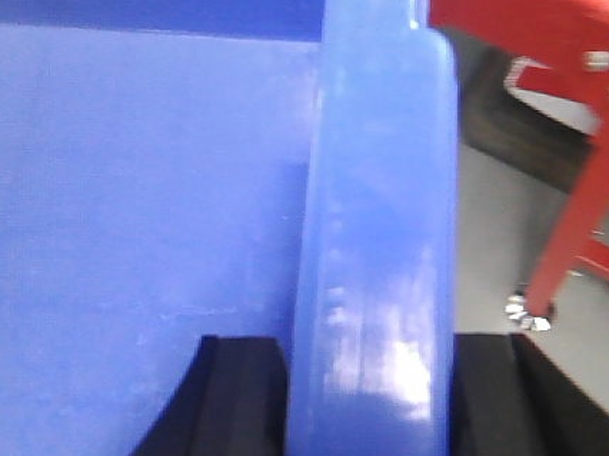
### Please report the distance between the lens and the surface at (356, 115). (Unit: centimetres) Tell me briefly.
Its depth is about 10.6cm.

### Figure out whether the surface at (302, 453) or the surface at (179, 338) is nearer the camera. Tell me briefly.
The surface at (302, 453), it seems.

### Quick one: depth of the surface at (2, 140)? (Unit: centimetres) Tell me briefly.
The surface at (2, 140) sits about 29.7cm away.

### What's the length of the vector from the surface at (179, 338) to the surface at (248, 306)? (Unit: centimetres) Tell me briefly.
Close to 2.7cm.

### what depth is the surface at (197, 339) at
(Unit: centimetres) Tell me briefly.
Estimated at 26.0cm.

